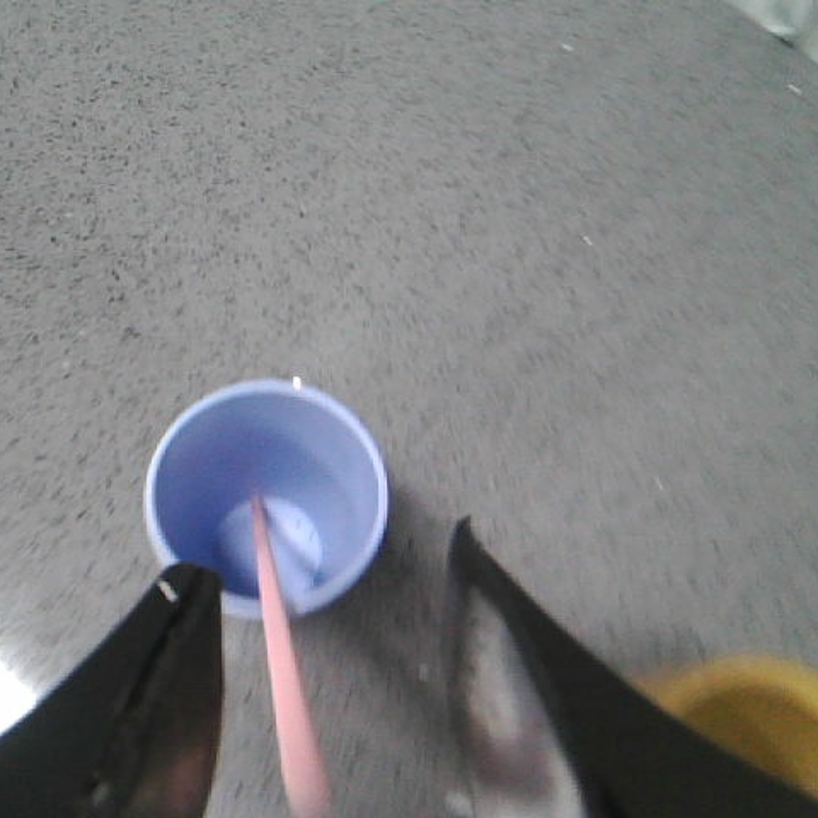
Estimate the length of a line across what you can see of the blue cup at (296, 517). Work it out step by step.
Actual span ≈ 7.7 cm
Endpoints: (172, 423), (365, 570)
Span in the image = √((365 - 172)² + (570 - 423)²) = 243 px
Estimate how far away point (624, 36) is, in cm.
49.8
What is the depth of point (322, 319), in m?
0.413
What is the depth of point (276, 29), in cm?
48.0
